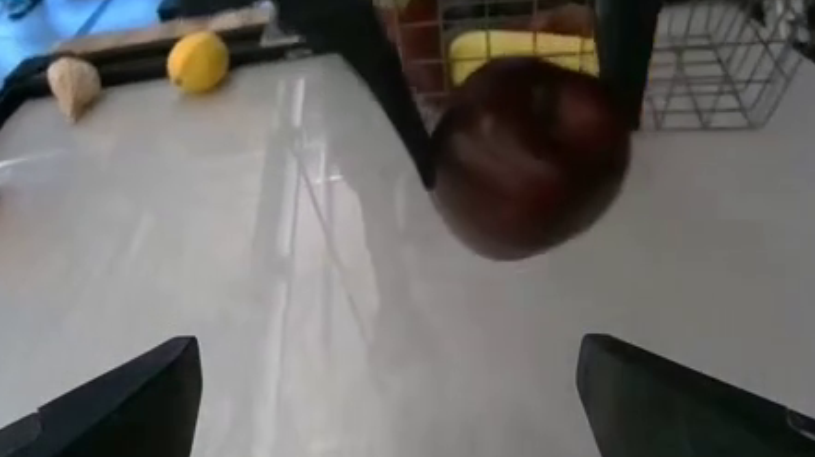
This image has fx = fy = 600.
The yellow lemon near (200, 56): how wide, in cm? 5.5
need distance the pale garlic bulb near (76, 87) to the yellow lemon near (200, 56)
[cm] 13.1
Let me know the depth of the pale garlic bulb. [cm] 58.1
